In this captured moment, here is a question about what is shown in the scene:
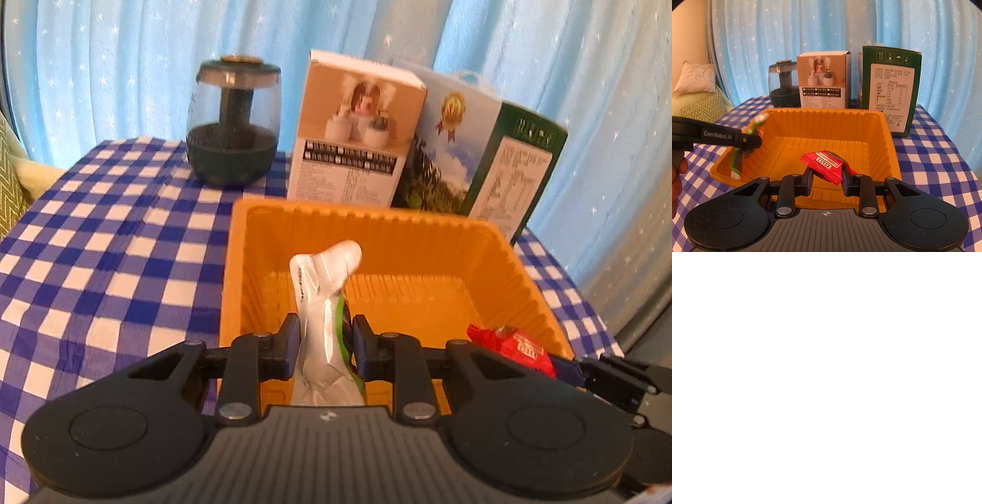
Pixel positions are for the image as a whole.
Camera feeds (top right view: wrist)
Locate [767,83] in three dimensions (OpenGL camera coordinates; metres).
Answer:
(-0.401, 0.344, -0.873)

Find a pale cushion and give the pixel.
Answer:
[695, 79]

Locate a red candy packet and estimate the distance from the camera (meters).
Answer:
(825, 164), 0.133 meters

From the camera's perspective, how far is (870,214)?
54mm

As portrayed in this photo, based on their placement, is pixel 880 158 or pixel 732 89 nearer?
pixel 880 158

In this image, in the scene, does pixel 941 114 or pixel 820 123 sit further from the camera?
pixel 941 114

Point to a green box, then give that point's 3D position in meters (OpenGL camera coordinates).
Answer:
(891, 89), at (0.131, 0.091, -0.265)

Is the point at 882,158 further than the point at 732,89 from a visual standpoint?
No

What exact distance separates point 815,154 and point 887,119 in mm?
223

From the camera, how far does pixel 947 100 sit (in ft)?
1.53

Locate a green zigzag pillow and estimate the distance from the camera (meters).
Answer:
[705,109], 0.840 meters

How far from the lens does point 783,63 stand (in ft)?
1.39

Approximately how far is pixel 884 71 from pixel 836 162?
0.699 ft

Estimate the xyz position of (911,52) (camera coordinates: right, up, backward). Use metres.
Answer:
(0.166, 0.159, -0.215)

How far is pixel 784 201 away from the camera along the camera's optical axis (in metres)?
0.06

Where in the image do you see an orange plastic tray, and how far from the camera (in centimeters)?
(874, 124), 27.7 centimeters

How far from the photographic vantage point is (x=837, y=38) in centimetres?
59.5

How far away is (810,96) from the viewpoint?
40.1cm

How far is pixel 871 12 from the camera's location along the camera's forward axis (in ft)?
1.22

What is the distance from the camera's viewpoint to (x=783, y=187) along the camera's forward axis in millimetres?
77

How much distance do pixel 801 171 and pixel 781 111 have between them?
0.14 metres

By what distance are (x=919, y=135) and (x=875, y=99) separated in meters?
0.16
